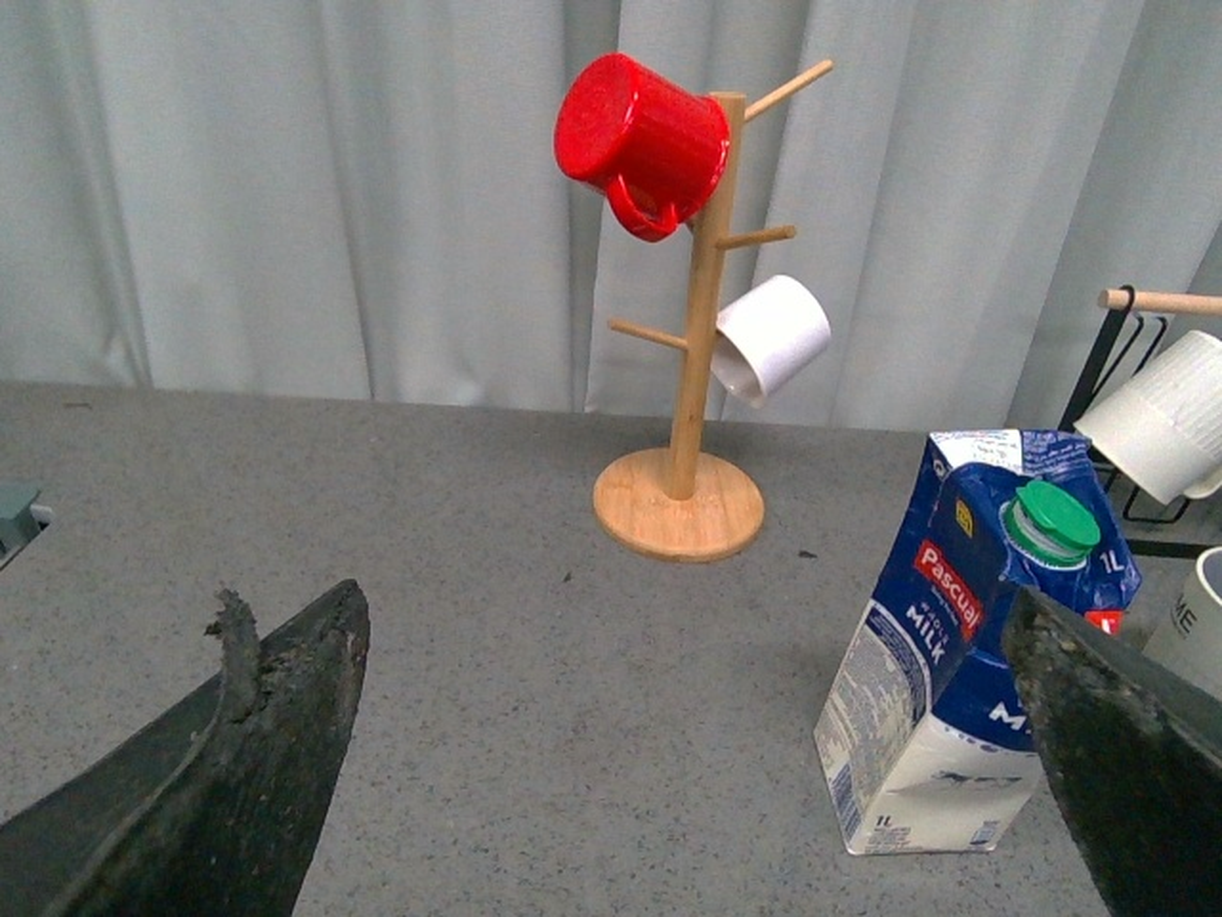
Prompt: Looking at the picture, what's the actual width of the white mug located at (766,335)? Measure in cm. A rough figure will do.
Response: Somewhere near 6 centimetres.

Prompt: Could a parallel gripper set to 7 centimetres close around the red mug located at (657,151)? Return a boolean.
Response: false

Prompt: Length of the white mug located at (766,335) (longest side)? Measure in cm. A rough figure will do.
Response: Maybe 9 centimetres.

